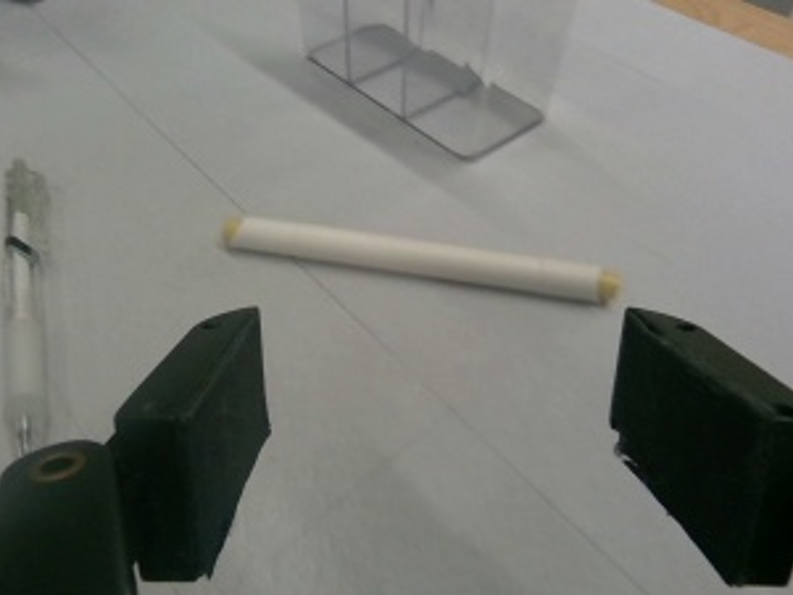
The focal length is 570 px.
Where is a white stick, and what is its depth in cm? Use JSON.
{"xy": [536, 275], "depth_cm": 20.5}
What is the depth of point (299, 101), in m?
0.286
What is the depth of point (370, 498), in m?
0.164
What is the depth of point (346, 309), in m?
0.206
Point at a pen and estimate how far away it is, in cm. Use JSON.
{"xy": [27, 196], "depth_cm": 23.2}
